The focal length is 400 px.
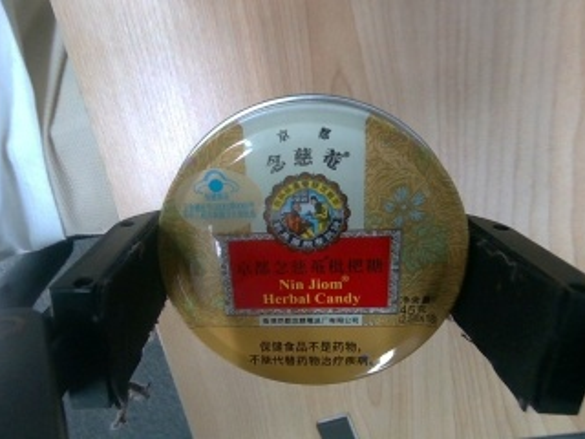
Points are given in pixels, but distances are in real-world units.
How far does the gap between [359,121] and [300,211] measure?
2.0 cm

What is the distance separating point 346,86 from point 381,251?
132 millimetres

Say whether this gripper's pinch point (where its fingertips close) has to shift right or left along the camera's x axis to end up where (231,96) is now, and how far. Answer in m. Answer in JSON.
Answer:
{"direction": "left", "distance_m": 0.031}

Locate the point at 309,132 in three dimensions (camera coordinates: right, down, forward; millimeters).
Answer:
(3, -16, 75)

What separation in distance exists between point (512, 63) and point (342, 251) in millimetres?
167

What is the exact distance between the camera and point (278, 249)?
0.082m

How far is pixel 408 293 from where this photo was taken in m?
0.086

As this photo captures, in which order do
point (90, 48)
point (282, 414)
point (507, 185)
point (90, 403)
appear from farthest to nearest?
1. point (282, 414)
2. point (507, 185)
3. point (90, 48)
4. point (90, 403)

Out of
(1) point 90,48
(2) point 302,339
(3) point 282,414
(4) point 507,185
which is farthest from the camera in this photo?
(3) point 282,414

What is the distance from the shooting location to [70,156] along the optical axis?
0.239 metres

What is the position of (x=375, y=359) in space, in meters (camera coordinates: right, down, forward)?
(0.019, 0.031, 0.090)

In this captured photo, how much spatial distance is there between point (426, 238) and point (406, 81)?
13.5 cm

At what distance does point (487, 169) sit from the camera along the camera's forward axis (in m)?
0.210

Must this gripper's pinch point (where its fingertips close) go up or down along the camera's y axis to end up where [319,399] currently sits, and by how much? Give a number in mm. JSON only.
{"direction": "down", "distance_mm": 109}

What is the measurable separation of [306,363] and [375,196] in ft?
0.134

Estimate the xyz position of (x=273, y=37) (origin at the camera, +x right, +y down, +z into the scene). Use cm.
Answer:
(-0.9, -8.5, 18.6)

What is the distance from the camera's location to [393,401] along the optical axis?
0.258 meters

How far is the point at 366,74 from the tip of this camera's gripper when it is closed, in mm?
116

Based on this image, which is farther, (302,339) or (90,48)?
(90,48)

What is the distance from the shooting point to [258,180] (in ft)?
0.257

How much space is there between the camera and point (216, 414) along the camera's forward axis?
257mm

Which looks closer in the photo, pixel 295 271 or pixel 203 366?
pixel 295 271

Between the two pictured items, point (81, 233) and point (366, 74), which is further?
point (81, 233)

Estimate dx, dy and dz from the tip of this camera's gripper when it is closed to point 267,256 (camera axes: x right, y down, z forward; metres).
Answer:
(-0.007, 0.001, -0.030)

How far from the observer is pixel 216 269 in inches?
3.34

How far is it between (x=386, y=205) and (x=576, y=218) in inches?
7.64

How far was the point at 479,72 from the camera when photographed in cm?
19.5
